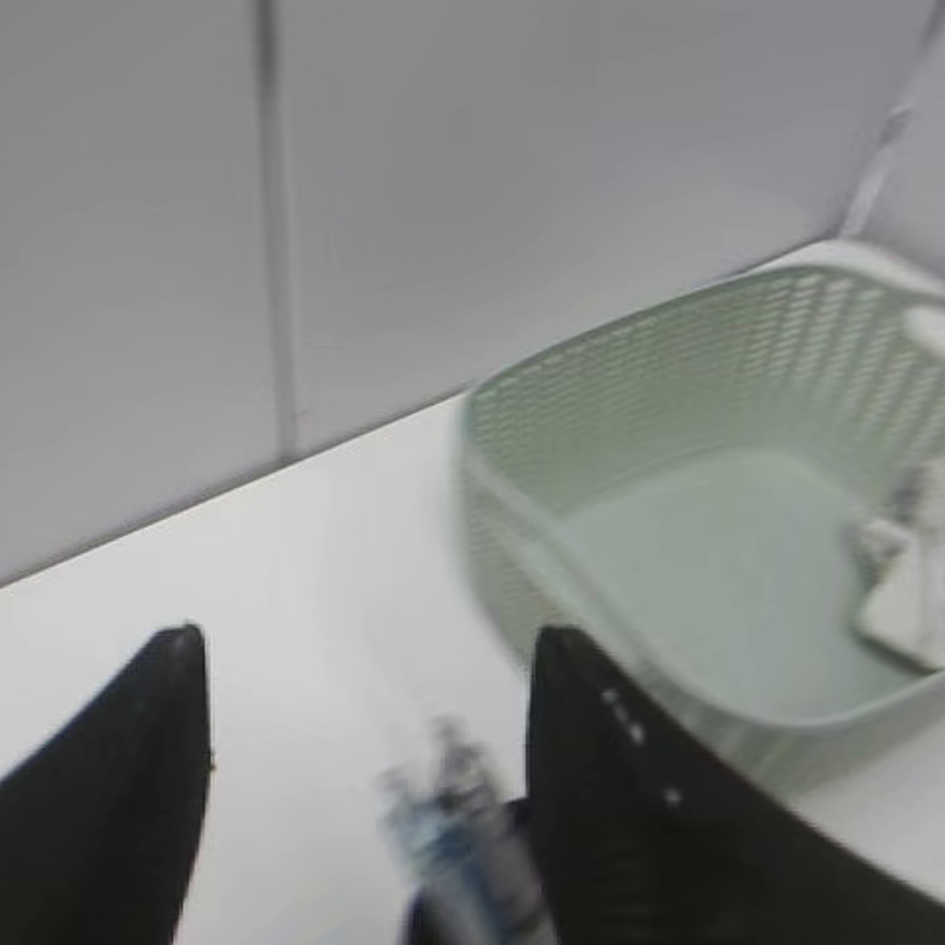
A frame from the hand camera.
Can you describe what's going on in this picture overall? A pale green plastic basket with perforated sides sits on a white surface against grey panels, with some whitish items at its right side. Two dark gripper fingers reach in from the bottom, and a blurry clear and blue object is near the right finger. The picture is a bit blurred, as if the camera was moving.
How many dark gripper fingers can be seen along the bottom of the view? There are two dark gripper fingers.
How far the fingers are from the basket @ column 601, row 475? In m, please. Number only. 0.32
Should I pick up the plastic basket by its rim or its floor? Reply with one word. Rim
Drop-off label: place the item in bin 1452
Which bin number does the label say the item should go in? The label says the item should go in bin 1452.
